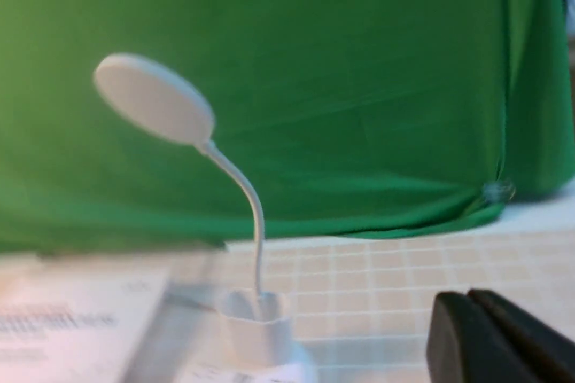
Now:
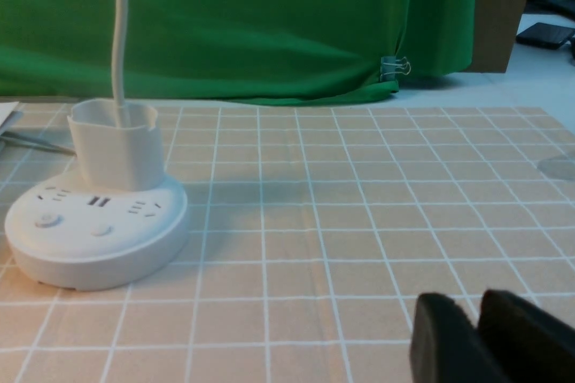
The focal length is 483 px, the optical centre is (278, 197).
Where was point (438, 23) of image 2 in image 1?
[538, 147]
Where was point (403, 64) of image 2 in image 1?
[506, 186]
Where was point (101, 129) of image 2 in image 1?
[243, 322]
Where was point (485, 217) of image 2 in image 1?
out of view
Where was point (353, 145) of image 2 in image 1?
[463, 285]
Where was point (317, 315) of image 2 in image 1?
out of view
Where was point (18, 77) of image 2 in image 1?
[164, 232]
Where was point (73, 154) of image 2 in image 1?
[214, 310]
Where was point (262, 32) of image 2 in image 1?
[364, 176]
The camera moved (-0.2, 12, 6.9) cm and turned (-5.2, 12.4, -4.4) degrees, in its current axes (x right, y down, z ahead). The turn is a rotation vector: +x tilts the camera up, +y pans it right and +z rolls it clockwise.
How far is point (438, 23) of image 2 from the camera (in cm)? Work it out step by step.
Same point in image 1: (538, 147)
Lens distortion: small
With the camera's turn undone = (538, 147) rotated by (5.2, -12.4, 4.4) degrees = (422, 123)
Shift in y = 123 - 23 = 100 px
Pixels from centre = 123 - 197 = -74 px
Depth = (focal length · move down - pixels from centre · move ahead) / shift = (483 · 12 - (-74) · 6.9) / 100 = (5796 - (-510.6)) / 100 = 6306.6 / 100 = 63.1 cm
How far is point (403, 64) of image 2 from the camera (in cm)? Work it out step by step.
Same point in image 1: (506, 186)
Lens distortion: small
With the camera's turn undone = (506, 186) rotated by (5.2, -12.4, 4.4) degrees = (391, 157)
Shift in y = 157 - 64 = 93 px
Pixels from centre = 157 - 197 = -40 px
Depth = (focal length · move down - pixels from centre · move ahead) / shift = (483 · 12 - (-40) · 6.9) / 93 = (5796 - (-276)) / 93 = 6072 / 93 = 65.3 cm
